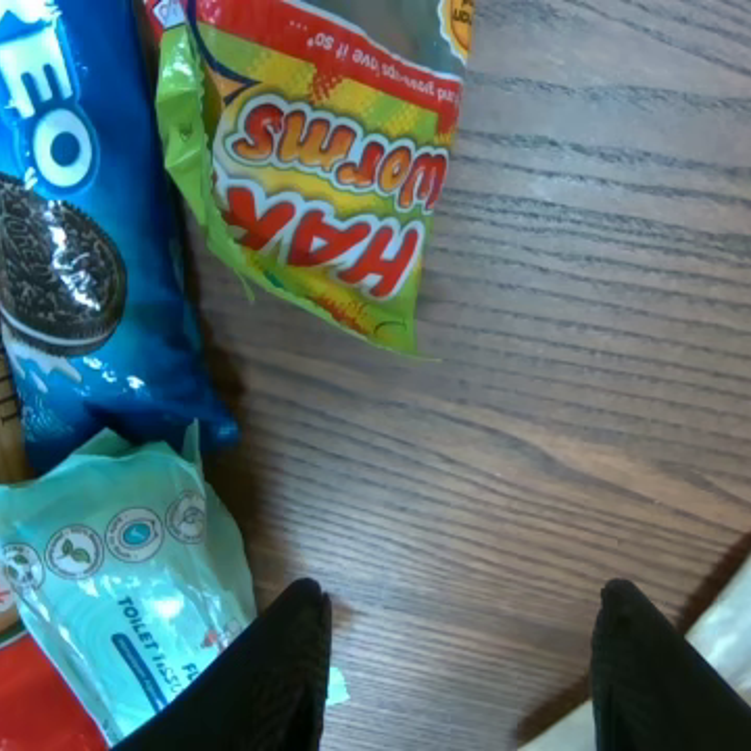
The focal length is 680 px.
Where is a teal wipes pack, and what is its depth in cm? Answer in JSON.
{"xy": [113, 539], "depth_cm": 17.5}
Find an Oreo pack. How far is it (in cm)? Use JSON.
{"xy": [36, 59], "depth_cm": 15.2}
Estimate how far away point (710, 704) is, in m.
0.062
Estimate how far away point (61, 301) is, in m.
0.166
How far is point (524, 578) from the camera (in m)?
0.244
